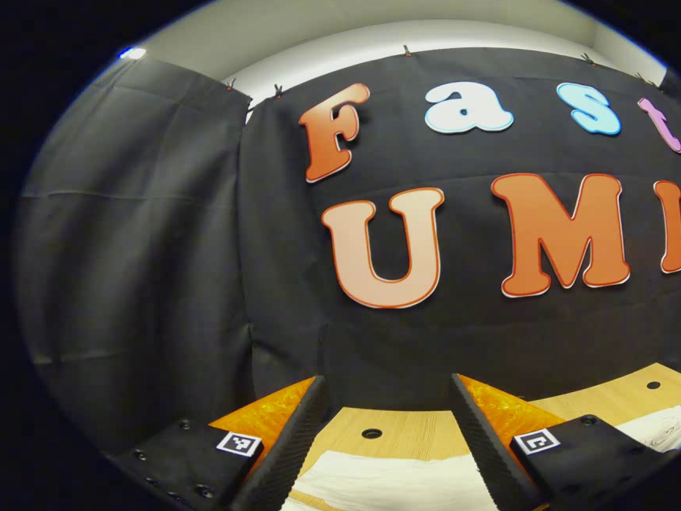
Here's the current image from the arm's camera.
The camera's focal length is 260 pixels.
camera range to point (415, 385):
0.528m
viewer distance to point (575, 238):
0.351m
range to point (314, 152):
0.702m
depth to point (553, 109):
0.356m
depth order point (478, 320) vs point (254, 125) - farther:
Point (254, 125)
